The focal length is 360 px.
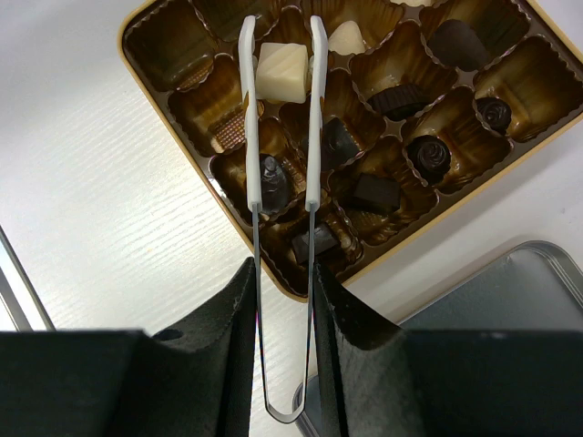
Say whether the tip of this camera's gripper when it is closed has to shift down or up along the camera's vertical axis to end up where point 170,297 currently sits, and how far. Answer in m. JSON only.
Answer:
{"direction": "down", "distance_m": 0.029}

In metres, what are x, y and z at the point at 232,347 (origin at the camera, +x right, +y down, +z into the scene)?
(-0.012, 0.027, 0.075)

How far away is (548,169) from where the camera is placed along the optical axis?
8.43 inches

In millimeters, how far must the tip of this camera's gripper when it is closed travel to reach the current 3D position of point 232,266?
85

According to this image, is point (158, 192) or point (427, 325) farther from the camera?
point (158, 192)

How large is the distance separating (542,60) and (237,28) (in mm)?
168

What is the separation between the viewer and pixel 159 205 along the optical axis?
0.770 ft

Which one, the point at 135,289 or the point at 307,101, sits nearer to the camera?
the point at 307,101

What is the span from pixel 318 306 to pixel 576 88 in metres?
0.164

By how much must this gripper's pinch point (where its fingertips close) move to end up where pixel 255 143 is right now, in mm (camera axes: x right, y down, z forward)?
(-13, -53, 3)

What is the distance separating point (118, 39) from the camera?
18.6 centimetres

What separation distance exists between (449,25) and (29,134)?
0.280 metres

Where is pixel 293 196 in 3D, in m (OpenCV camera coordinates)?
(0.002, -0.013, 0.198)

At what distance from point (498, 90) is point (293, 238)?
147 millimetres

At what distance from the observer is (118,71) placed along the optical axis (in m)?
0.245

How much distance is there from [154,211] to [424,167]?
0.170 m

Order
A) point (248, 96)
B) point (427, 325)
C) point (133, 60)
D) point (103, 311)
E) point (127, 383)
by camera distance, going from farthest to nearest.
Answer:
point (103, 311) → point (427, 325) → point (133, 60) → point (248, 96) → point (127, 383)

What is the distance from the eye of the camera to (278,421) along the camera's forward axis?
0.700 ft

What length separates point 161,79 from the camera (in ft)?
0.692

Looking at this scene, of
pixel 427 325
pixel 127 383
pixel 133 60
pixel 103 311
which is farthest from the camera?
pixel 103 311

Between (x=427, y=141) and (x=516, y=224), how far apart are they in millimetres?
78

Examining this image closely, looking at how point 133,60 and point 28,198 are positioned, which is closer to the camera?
point 133,60

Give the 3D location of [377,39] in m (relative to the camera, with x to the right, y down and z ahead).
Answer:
(0.051, -0.105, 0.206)

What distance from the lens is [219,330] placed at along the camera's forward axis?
0.081 meters

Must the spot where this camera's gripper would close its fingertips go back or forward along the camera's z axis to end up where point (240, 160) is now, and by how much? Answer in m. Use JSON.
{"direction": "forward", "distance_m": 0.048}

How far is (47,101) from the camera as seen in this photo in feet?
0.815

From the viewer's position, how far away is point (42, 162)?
0.245 meters
